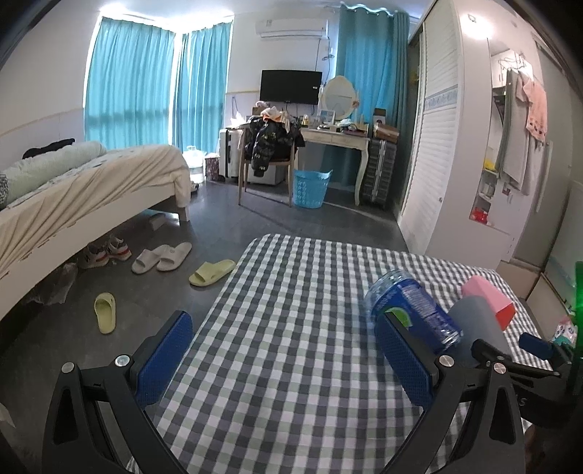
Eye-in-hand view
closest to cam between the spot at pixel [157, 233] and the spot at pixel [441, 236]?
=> spot at pixel [441, 236]
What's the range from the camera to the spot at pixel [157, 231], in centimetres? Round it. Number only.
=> 147
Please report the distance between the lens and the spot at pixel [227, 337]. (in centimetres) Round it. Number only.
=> 22
